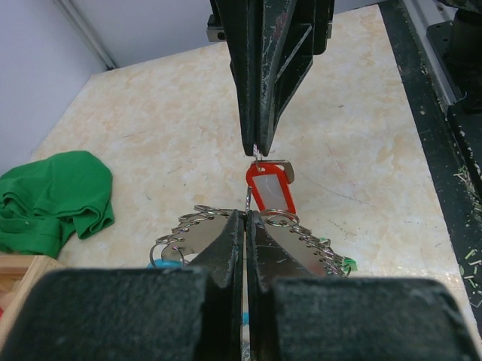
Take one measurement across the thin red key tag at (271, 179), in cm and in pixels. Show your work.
Physical size ≈ 2.6 cm
Endpoints: (271, 161), (271, 208)
Size in the image = 208 - 161 = 47 px
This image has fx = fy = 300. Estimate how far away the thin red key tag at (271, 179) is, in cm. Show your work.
Distance = focal length · physical size / size in the image = 300 · 2.6 / 47 = 16.6 cm
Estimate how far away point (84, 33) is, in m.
0.742
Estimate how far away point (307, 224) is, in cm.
32.2
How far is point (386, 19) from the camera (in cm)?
53.4
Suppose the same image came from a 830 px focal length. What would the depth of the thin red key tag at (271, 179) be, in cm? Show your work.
Distance = focal length · physical size / size in the image = 830 · 2.6 / 47 = 45.9 cm
